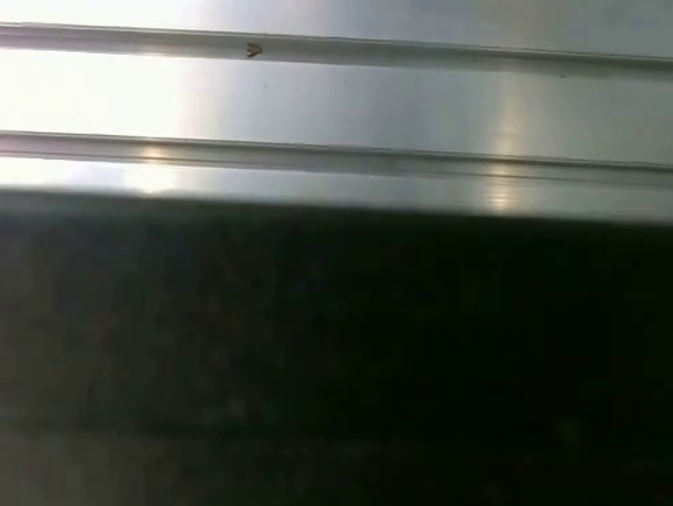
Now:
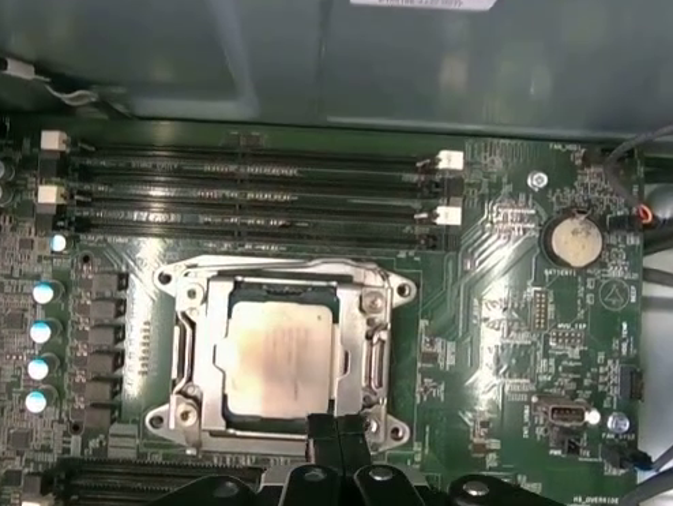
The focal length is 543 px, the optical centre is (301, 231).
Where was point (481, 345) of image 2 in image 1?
out of view
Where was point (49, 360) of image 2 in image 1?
out of view
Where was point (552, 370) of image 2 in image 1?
out of view
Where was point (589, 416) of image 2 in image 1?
out of view
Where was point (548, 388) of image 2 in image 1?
out of view
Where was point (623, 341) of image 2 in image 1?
out of view
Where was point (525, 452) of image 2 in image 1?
out of view
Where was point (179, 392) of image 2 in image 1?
out of view
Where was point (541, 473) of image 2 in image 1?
out of view
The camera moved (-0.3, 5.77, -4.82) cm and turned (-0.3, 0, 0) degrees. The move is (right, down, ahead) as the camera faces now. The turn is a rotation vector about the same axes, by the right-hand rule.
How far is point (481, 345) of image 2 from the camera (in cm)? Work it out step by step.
Match in image 1: out of view, so can't triangulate
Depth ~ 21.4 cm
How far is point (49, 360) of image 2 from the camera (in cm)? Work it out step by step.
Match in image 1: out of view, so can't triangulate
Depth ~ 20.6 cm
